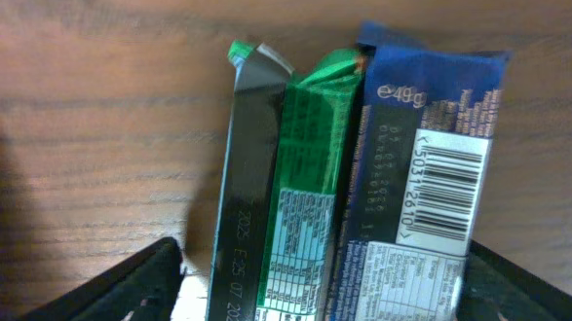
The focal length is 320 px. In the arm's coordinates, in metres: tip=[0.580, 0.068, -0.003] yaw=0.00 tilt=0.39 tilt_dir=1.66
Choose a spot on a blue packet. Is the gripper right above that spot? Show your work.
Blue packet: at (432, 89)
Where the gripper would land: (308, 262)
Gap right in the picture ~ 0.027 m
Gap up in the picture ~ 0.048 m
Picture right, in the arm's axes = (cos(yaw), sin(yaw)) = (cos(0.00), sin(0.00)) = (1.000, 0.000)
Picture up, in the arm's axes = (-sin(yaw), cos(yaw)) = (0.000, 1.000)
Move = gap right * picture right + gap up * picture up = 0.027 * (1.000, 0.000) + 0.048 * (0.000, 1.000) = (0.027, 0.048) m
New position = tip + move = (0.580, 0.068) + (0.027, 0.048) = (0.607, 0.116) m
Distance to move = sqrt(0.027**2 + 0.048**2) = 0.055 m
Lined up (within 0.02 m)? 0.055 >= 0.02, so no
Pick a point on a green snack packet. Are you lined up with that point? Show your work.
Green snack packet: at (322, 90)
Where the gripper would land: (308, 262)
Gap right in the picture ~ 0.004 m
Gap up in the picture ~ 0.048 m
Picture right, in the arm's axes = (cos(yaw), sin(yaw)) = (cos(0.00), sin(0.00)) = (1.000, 0.000)
Picture up, in the arm's axes = (-sin(yaw), cos(yaw)) = (0.000, 1.000)
Move = gap right * picture right + gap up * picture up = 0.004 * (1.000, 0.000) + 0.048 * (0.000, 1.000) = (0.004, 0.048) m
New position = tip + move = (0.580, 0.068) + (0.004, 0.048) = (0.584, 0.116) m
Distance to move = sqrt(0.004**2 + 0.048**2) = 0.048 m
Lined up (within 0.02 m)? 0.048 >= 0.02, so no
